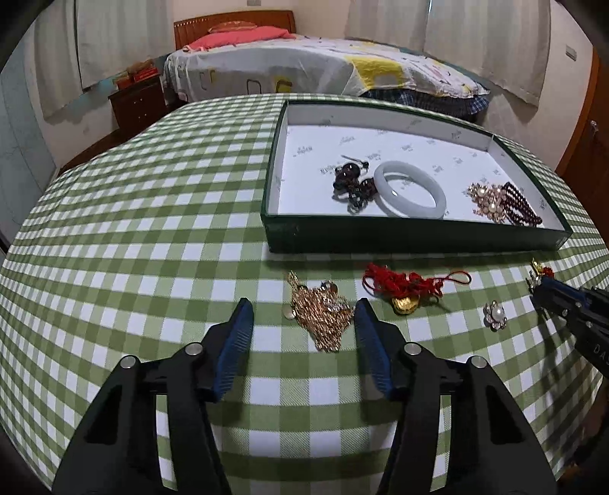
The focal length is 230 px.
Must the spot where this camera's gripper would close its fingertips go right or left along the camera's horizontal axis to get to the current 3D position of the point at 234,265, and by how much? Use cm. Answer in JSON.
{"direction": "left", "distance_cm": 4.5}

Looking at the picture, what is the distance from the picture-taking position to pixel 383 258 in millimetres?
150

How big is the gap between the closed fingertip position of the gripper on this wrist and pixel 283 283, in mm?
19

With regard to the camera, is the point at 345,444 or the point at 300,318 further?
the point at 300,318

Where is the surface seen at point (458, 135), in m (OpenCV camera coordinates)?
(0.232, -0.166, 0.269)

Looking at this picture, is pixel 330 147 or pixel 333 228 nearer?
pixel 333 228

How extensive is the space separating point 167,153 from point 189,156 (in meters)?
0.043

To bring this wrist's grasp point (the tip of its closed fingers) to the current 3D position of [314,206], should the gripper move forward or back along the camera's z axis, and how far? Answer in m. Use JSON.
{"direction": "forward", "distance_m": 0.047}

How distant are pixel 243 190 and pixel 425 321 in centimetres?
16.9

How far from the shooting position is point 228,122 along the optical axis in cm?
29.4

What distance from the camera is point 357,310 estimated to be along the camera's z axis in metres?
0.117

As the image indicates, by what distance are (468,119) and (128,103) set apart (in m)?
2.487

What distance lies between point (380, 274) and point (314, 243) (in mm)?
44

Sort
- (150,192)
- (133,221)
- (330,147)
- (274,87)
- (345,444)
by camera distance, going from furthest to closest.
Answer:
1. (274,87)
2. (330,147)
3. (150,192)
4. (133,221)
5. (345,444)

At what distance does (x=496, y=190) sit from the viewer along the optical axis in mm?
176

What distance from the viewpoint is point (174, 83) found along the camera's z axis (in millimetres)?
1339

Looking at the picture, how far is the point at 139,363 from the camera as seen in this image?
0.203ft

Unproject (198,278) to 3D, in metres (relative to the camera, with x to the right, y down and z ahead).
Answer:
(-0.068, 0.021, 0.139)

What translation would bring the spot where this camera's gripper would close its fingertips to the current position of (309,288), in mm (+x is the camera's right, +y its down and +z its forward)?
(3, -10, 5)

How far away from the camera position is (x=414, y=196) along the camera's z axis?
0.624 ft

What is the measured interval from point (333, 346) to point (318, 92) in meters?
0.584

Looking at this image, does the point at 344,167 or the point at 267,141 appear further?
the point at 267,141

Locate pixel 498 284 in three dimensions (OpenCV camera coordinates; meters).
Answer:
(0.150, 0.030, 0.135)

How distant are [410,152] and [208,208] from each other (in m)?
0.227

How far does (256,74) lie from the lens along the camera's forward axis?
62.7cm

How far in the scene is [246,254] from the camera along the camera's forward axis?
0.151m

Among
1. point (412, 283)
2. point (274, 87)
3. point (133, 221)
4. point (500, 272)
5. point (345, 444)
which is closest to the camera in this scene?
point (345, 444)
